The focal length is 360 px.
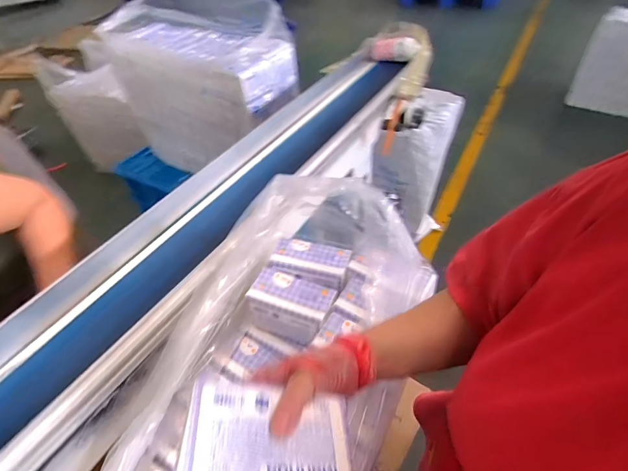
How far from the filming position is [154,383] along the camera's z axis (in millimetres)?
485

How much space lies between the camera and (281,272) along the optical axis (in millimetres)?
555

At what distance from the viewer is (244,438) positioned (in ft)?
0.808

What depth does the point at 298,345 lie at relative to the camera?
566mm

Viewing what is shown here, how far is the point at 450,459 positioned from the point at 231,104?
3.225ft

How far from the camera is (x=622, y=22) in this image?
1.907m

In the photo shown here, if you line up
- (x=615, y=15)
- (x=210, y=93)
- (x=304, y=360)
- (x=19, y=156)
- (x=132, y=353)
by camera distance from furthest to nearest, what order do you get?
1. (x=615, y=15)
2. (x=210, y=93)
3. (x=19, y=156)
4. (x=132, y=353)
5. (x=304, y=360)

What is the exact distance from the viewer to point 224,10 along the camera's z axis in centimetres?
119.3

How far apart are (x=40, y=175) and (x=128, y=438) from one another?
79.5 centimetres

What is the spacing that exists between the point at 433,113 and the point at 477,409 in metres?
1.255

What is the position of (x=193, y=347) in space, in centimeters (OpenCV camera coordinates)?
(-15.3, 14.2, 46.1)

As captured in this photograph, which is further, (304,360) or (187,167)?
(187,167)

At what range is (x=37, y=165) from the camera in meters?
0.908

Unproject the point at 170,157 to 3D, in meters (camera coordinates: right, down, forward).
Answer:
(-0.589, -0.319, 1.495)

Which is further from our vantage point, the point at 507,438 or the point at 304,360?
the point at 304,360

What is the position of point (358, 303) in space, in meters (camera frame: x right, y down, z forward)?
(0.062, 0.095, 0.510)

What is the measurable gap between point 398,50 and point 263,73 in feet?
1.316

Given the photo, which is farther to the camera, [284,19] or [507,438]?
[284,19]

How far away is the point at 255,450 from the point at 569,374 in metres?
0.196

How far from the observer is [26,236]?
684 mm

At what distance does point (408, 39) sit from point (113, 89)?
1520 millimetres

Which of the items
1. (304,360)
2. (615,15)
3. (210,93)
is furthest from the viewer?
(615,15)

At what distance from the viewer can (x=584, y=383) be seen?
18.8cm
